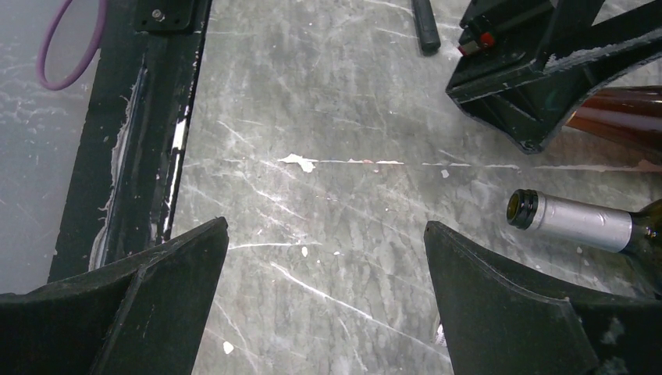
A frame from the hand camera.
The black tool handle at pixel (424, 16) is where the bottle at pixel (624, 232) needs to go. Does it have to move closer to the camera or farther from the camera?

farther

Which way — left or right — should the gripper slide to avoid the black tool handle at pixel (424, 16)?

left

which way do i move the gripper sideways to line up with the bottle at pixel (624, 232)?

right

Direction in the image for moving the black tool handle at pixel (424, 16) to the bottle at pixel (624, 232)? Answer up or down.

down

